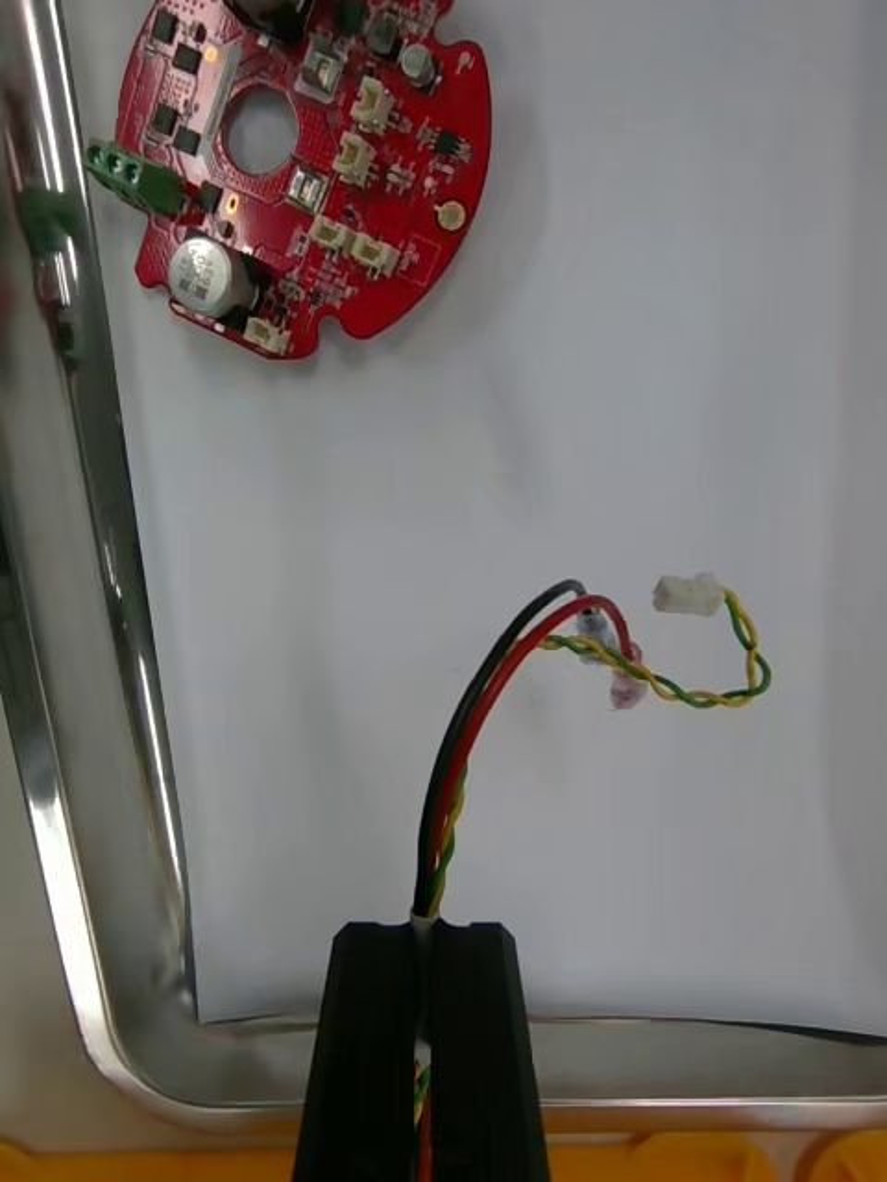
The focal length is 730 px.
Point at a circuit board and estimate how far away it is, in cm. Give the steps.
Pixel: (372, 204)
Edges: (97, 180), (485, 180)
Span in pixels = 485 − 97 = 388 px
Physical span ≈ 8.9 cm
Distance = focal length × physical span / span in pixels = 730 × 8.9 / 388 = 16.7 cm
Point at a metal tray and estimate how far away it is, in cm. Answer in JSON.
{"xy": [91, 741], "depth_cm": 19.1}
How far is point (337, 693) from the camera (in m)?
0.204
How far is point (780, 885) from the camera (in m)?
0.208
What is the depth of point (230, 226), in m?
0.170
